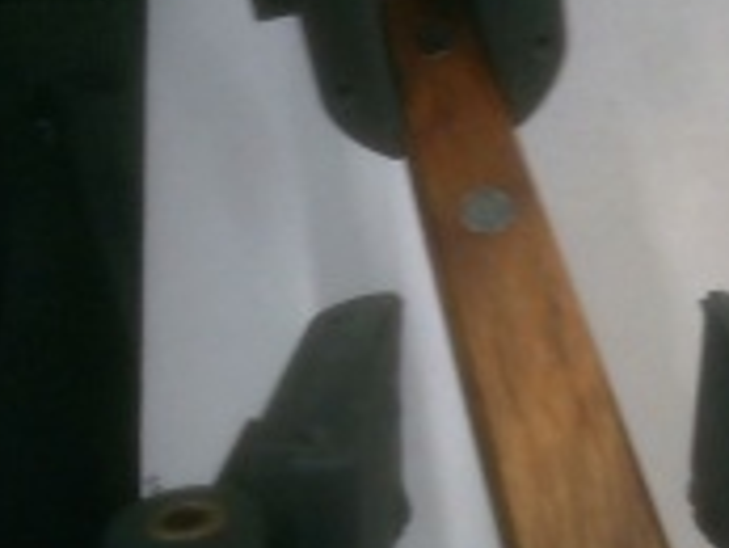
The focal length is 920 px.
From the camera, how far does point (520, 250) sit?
9.8 cm

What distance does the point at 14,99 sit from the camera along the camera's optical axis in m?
0.243

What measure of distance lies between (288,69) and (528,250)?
95 millimetres

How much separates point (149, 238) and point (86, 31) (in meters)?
0.186

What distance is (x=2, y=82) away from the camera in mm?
247

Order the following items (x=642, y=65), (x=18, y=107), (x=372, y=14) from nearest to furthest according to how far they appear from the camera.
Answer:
(x=372, y=14)
(x=642, y=65)
(x=18, y=107)

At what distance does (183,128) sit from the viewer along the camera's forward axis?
17.6 centimetres

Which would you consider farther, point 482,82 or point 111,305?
point 111,305

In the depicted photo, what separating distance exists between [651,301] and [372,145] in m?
0.065

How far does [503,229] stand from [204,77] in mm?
98

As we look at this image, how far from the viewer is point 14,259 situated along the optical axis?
7.66 inches

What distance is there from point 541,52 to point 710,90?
0.075m

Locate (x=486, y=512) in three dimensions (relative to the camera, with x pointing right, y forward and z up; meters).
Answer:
(0.020, 0.142, -0.038)

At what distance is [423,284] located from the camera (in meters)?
0.159

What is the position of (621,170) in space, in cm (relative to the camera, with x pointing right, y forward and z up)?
(4.8, 16.5, 1.9)

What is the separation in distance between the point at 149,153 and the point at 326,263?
0.130 ft

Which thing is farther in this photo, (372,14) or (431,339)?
(431,339)

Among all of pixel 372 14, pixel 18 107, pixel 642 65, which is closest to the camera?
pixel 372 14

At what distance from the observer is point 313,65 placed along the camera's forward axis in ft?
0.358

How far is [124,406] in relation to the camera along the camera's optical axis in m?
0.168

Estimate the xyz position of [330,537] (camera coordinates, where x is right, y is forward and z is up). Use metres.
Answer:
(-0.002, 0.071, -0.020)

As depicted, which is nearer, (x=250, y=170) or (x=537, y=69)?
(x=537, y=69)

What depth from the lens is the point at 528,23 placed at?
0.356 feet
